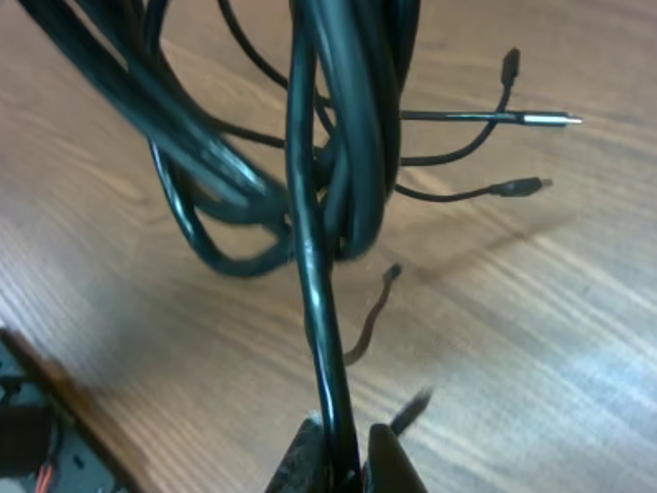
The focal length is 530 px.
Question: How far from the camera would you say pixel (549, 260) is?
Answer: Maybe 40 centimeters.

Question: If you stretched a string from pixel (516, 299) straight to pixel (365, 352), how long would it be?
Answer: The distance is about 13 centimeters.

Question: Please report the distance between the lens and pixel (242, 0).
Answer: That's 61 centimeters.

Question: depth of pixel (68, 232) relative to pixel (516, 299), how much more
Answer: It's 20 centimeters farther away.

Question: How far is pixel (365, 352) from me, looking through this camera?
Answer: Close to 43 centimeters.

